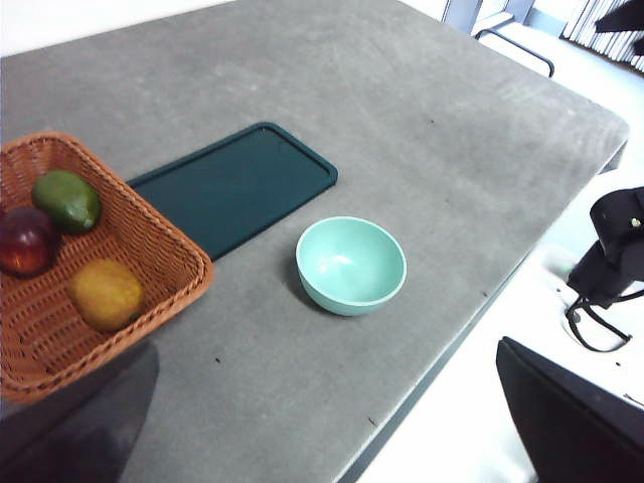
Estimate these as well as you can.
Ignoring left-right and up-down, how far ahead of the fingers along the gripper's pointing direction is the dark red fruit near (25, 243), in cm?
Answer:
around 29.5 cm
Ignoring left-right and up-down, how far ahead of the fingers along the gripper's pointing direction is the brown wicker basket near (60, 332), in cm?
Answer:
around 26.8 cm
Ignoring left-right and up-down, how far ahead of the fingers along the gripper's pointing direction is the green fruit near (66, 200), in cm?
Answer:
around 34.9 cm
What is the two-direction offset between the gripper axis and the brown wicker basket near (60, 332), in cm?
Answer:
25.3 cm left / 15.9 cm down
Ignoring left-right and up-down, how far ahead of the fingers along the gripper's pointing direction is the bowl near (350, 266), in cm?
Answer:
around 38.1 cm
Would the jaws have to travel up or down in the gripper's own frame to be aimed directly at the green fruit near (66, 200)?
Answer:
down
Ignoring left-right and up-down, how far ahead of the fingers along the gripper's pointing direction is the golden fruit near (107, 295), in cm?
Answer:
around 26.3 cm
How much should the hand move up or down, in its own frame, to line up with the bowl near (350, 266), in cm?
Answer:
14.0 cm down
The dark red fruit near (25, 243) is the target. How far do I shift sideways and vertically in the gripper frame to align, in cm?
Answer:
28.4 cm left / 7.9 cm down
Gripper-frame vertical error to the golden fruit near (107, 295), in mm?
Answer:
117 mm down
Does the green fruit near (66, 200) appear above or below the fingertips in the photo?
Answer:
above
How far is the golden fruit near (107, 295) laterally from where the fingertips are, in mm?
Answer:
200 mm left
